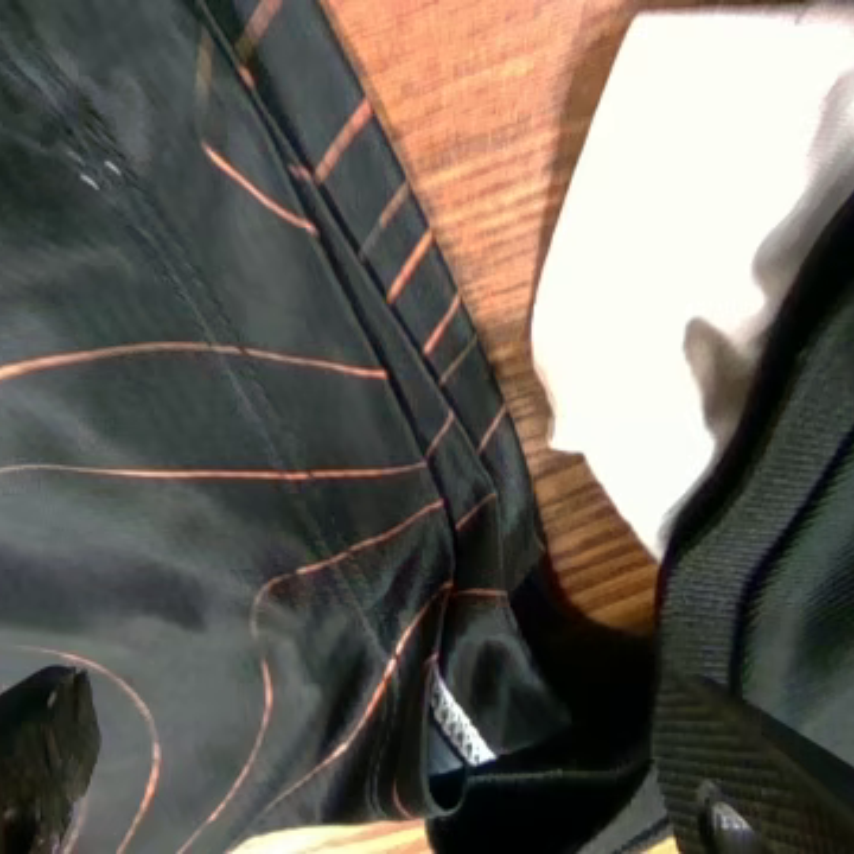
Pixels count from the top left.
How far must the end effector travel sideways and vertically to aim directly at the black garment seen at (67, 416)?
(A) left: 4 centimeters; down: 3 centimeters (B) right: 4 centimeters; up: 3 centimeters (C) right: 4 centimeters; down: 3 centimeters (D) left: 4 centimeters; up: 3 centimeters
(D) left: 4 centimeters; up: 3 centimeters
What about the white cloth seen at (769, 103), within 6 centimeters of the jaw tips?
(A) No (B) Yes
(A) No
After a 1 centimeter push forward along its pointing axis, is the end effector still shy of the black garment seen at (67, 416)?
(A) No (B) Yes
(B) Yes
